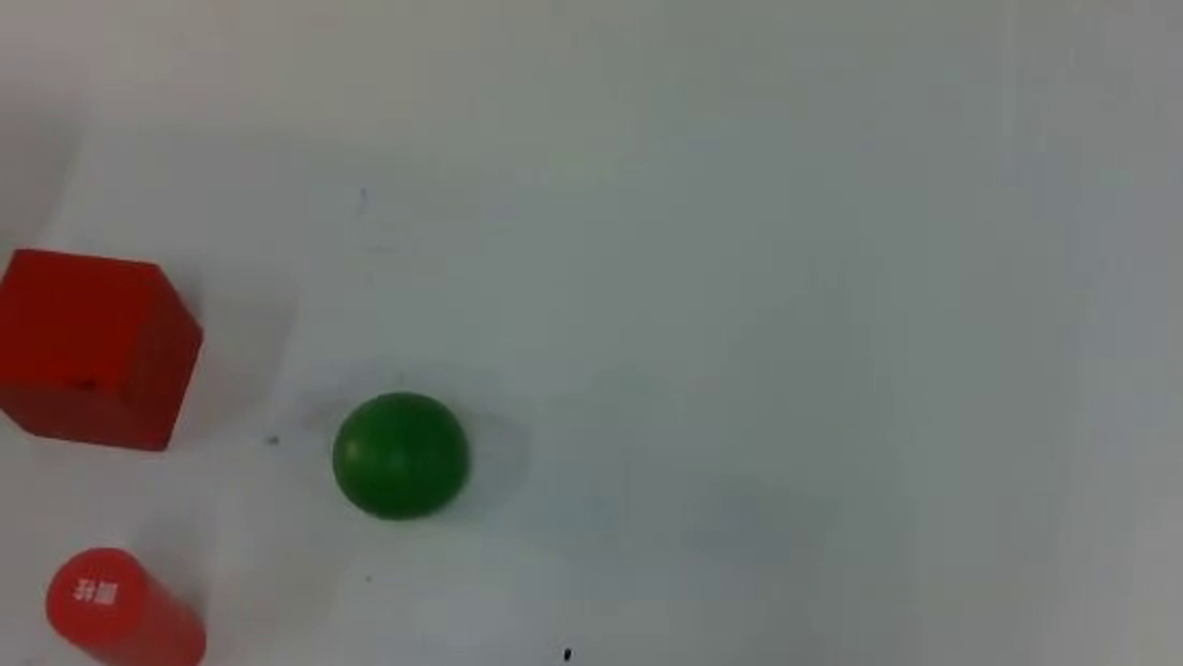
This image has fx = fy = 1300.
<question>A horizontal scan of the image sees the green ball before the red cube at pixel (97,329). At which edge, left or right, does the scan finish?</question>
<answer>left</answer>
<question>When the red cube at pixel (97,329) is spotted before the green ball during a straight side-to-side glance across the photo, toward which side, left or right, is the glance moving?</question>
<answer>right</answer>
